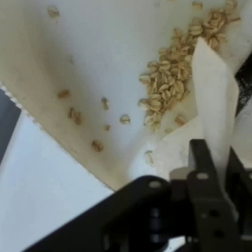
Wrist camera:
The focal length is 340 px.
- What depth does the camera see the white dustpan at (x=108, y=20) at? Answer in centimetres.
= 24.1
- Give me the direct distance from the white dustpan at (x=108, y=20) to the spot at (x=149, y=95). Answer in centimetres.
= 6.4
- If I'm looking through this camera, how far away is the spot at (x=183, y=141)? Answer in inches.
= 7.7
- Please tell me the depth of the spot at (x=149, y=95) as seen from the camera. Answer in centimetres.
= 22.7
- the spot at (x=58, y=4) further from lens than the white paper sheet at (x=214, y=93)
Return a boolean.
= true
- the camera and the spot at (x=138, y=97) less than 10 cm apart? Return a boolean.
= false
